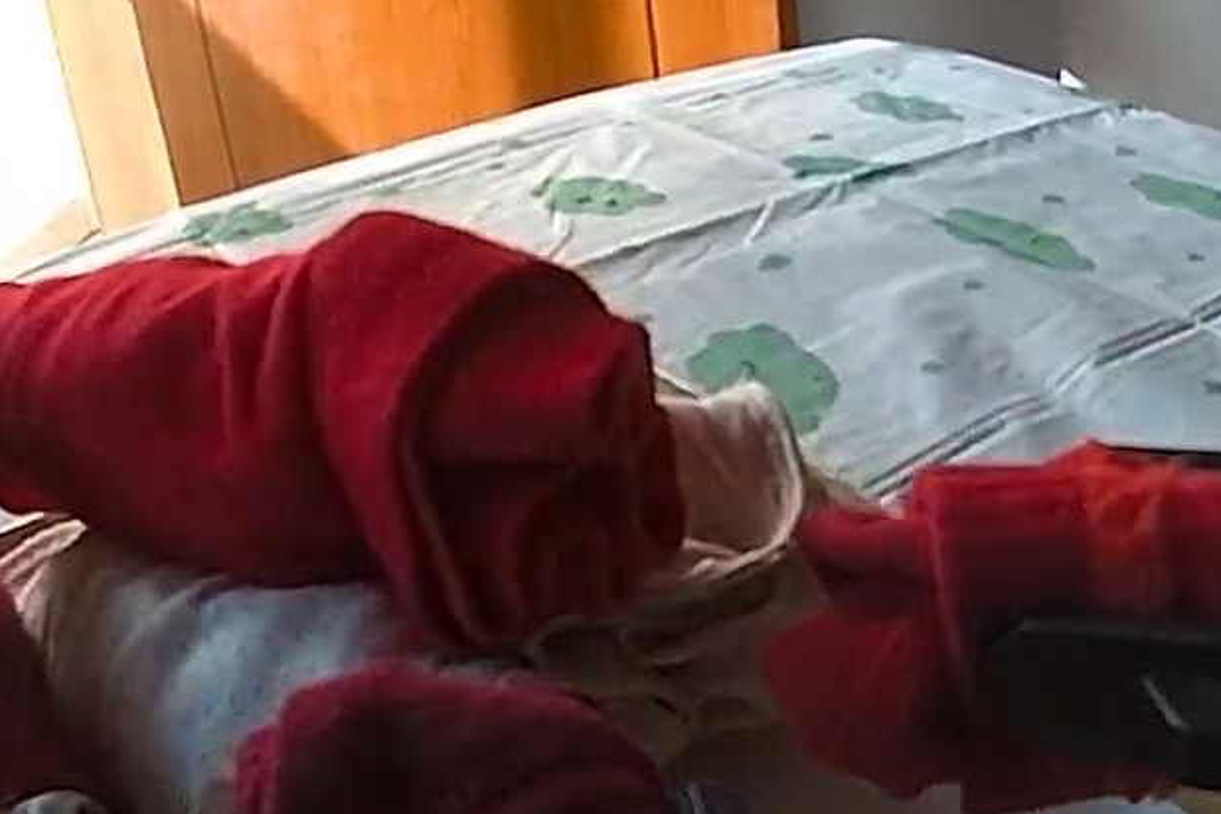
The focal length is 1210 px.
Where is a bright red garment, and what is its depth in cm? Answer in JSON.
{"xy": [407, 404], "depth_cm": 16.7}
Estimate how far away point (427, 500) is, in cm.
17.2
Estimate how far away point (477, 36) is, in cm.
115.7
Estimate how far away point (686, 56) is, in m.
1.04
